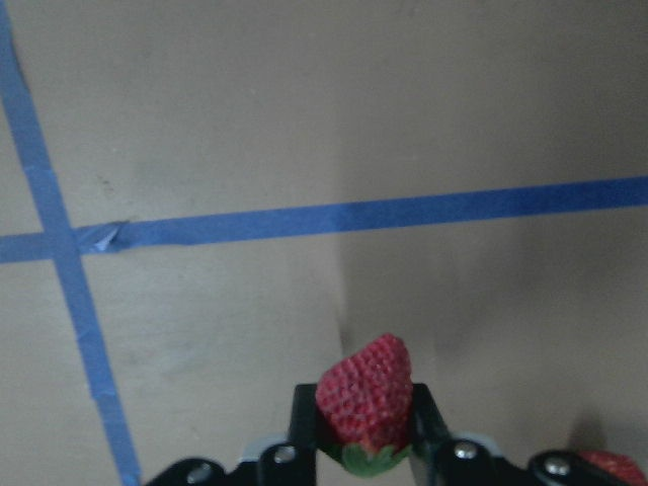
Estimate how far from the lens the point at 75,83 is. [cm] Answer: 14.5
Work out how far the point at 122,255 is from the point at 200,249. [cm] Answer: 2.8
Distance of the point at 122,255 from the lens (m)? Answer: 0.163
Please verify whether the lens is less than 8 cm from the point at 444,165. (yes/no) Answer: No
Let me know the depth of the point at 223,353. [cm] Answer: 17.5
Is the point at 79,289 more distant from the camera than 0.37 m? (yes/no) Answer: No
